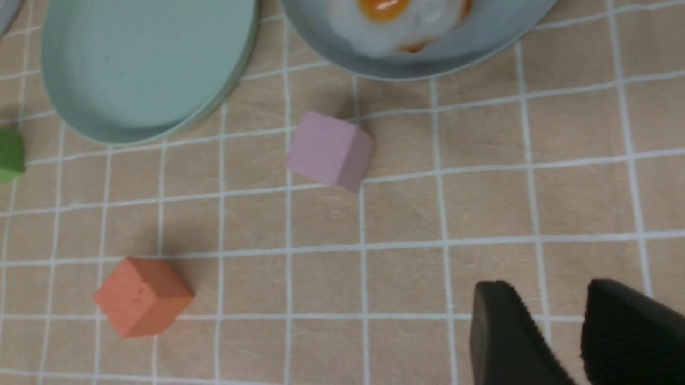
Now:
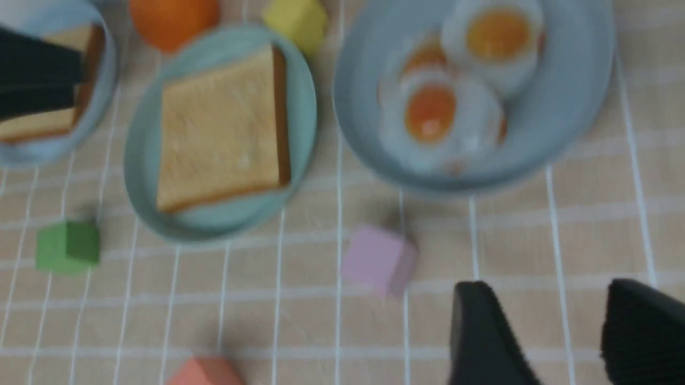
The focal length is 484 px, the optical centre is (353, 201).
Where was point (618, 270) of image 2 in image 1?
[593, 154]
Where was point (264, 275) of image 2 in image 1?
[206, 174]
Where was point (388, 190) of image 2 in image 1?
[341, 76]
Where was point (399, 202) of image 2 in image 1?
[353, 90]
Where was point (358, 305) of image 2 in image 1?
[309, 203]
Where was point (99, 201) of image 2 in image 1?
[20, 104]
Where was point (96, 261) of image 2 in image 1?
[21, 169]
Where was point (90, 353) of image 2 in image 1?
[21, 265]
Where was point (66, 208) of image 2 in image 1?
out of view
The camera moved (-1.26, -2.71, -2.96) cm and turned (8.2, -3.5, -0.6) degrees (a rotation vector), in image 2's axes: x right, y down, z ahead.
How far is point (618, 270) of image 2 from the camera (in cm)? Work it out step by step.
In image 1: (593, 154)
Lens distortion: small
Corrected for the turn = (593, 154) rotated by (-8.2, 3.5, 0.6) degrees = (630, 226)
Parallax in y = 226 - 270 = -44 px
Pixels from centre = 226 - 201 = 25 px
Depth = (focal length * move down - pixels from centre * move ahead) / parallax = (484 * (-2.71) - 25 * (-2.96)) / (-44) = (-1311.64 - (-74)) / (-44) = -1237.64 / (-44) = 28.1 cm
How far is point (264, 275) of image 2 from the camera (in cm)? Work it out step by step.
In image 1: (206, 174)
Lens distortion: small
Corrected for the turn = (206, 174) rotated by (-8.2, 3.5, 0.6) degrees = (237, 242)
Parallax in y = 242 - 275 = -33 px
Pixels from centre = 242 - 201 = 41 px
Depth = (focal length * move down - pixels from centre * move ahead) / parallax = (484 * (-2.71) - 41 * (-2.96)) / (-33) = (-1311.64 - (-121.36)) / (-33) = -1190.28 / (-33) = 36.1 cm
